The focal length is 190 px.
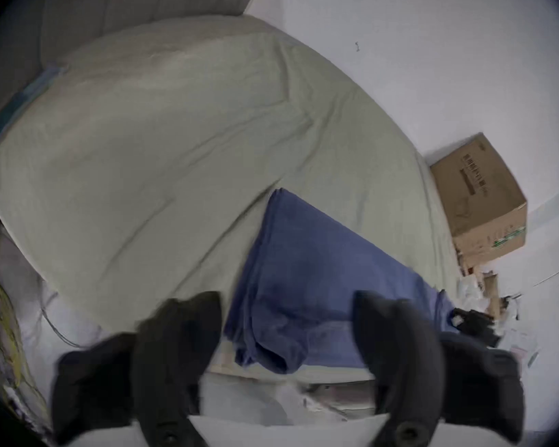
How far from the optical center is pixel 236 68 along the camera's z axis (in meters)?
0.316

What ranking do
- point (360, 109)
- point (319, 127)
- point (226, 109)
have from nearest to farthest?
point (226, 109) < point (319, 127) < point (360, 109)

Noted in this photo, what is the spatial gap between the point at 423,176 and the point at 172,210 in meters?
1.060

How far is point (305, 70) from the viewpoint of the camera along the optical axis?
508mm

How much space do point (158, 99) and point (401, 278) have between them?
0.498 m

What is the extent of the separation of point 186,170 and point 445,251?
90.0 centimetres

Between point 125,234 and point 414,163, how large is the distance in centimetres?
106.9

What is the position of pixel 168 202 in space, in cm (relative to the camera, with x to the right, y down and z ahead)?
(-10.8, -1.9, 16.9)

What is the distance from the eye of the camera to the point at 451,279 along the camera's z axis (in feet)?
1.835

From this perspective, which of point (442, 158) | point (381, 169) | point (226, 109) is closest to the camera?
point (226, 109)

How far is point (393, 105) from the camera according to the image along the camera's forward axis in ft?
2.715

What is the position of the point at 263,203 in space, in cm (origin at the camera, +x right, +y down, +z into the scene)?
(-1.8, -2.3, 22.6)

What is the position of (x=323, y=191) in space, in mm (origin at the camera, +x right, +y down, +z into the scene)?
(69, -49, 293)

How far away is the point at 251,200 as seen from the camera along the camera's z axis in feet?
0.721

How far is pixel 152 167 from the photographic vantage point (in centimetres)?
17.0

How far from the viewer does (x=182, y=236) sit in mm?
166

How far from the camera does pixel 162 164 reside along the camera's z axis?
0.177 m

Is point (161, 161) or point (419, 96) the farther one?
point (419, 96)

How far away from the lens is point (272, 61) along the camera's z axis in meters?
0.414

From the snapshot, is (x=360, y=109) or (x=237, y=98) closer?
(x=237, y=98)

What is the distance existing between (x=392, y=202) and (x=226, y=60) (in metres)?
0.508

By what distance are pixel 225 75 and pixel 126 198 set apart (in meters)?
0.295

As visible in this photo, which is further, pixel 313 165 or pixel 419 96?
pixel 419 96
